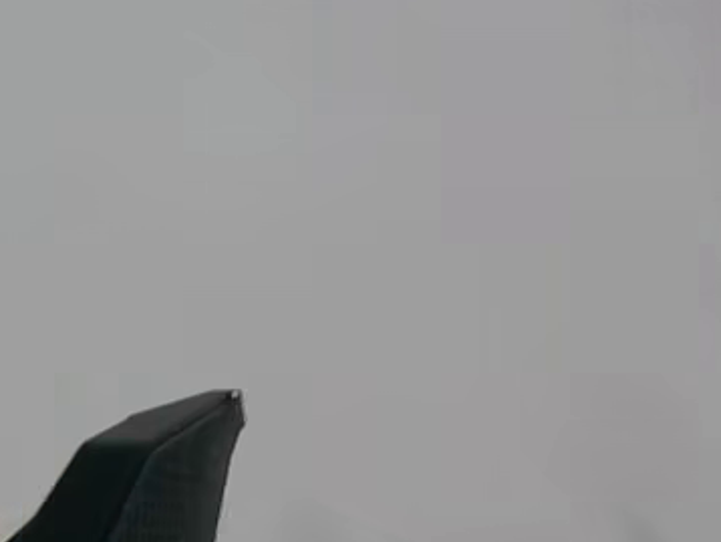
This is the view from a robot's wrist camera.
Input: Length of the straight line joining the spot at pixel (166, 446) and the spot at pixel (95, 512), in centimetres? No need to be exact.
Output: 1 cm.
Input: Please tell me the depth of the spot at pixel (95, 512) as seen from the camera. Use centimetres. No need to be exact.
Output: 7 cm.
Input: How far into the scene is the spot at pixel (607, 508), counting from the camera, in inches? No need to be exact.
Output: 7 in.
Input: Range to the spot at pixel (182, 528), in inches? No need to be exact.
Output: 3 in.
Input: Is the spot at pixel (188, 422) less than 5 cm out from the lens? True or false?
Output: False.
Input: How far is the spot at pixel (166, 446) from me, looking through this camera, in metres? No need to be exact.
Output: 0.08 m.
